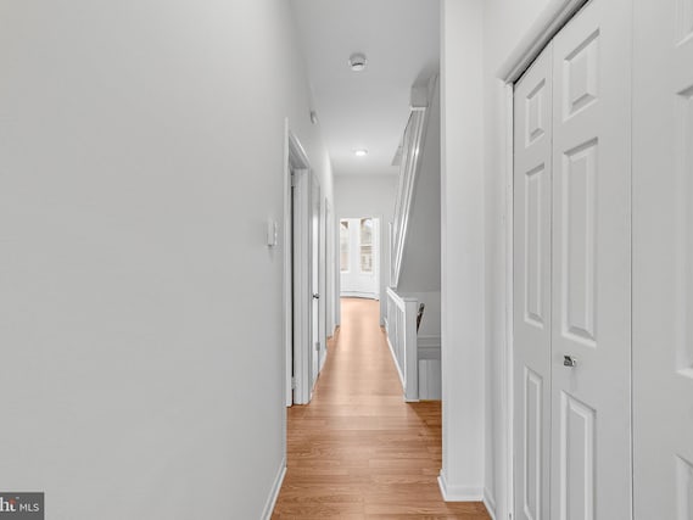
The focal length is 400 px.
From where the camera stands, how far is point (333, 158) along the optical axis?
6.23 m

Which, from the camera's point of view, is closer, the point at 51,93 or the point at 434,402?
the point at 51,93

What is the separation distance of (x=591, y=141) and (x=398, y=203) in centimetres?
336

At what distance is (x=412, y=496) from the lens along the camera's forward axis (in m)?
2.04

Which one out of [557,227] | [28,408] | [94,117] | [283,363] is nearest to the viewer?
[28,408]

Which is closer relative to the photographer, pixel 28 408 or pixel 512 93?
pixel 28 408

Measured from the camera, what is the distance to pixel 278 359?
216cm

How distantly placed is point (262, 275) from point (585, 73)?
1.40 m

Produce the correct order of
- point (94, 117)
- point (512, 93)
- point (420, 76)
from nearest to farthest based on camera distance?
point (94, 117) → point (512, 93) → point (420, 76)

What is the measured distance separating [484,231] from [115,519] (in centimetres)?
181

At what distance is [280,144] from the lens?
221cm

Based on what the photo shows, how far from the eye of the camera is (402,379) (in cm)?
383

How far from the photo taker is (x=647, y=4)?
897 mm

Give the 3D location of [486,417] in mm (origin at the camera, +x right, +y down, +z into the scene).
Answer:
(710, 796, 1998)

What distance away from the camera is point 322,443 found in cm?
261

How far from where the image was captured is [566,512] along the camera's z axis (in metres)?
1.26

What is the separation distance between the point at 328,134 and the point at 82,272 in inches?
182

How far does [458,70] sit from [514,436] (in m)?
1.76

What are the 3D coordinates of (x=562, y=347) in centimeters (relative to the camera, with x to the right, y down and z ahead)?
(70, 28, 128)

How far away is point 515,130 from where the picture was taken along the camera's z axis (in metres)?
1.68

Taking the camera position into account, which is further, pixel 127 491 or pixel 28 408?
pixel 127 491

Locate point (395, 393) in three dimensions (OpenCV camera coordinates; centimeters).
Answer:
(44, 121, 356)

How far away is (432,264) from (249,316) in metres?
2.86
